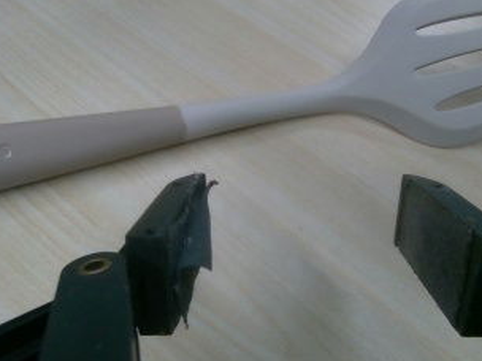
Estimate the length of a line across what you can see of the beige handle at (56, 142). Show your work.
Real size ≈ 2.2 cm
Edge pixels: (52, 119), (62, 172)
Size in pixels = √((62 − 52)² + (172 − 119)²) = 54 px
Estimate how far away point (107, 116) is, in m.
0.142
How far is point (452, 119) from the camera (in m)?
0.174
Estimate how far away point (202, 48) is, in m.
0.189
